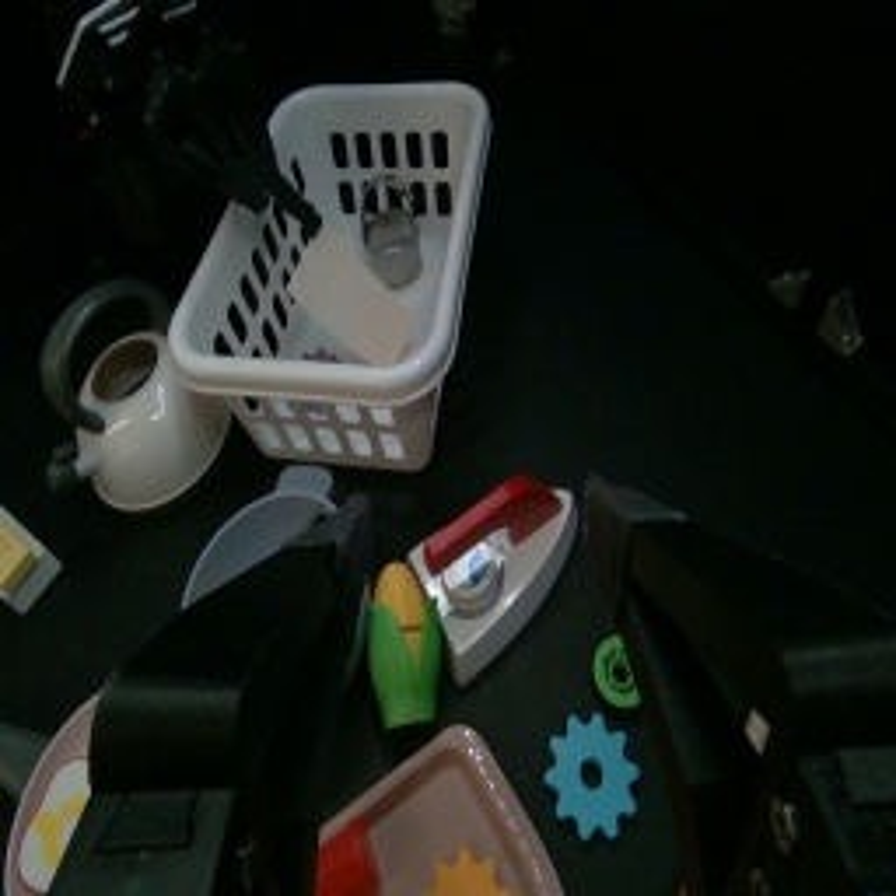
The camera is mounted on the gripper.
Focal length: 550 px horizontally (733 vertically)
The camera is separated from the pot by 15.7 inches.
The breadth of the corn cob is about 1.6 inches.
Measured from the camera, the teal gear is 12.4 inches away.
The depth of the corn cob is 12.7 inches.
